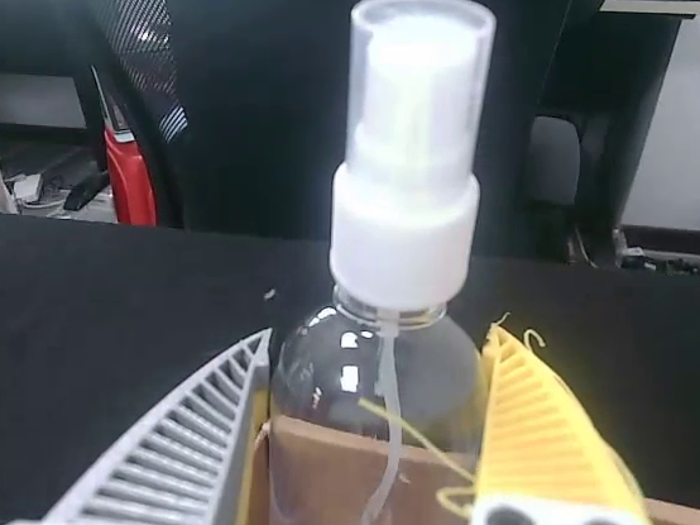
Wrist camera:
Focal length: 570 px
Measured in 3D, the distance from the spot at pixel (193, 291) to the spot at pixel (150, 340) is 4.4 cm.
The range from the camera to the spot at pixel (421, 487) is 10.6 cm.
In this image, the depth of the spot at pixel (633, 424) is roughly 24.9 cm.
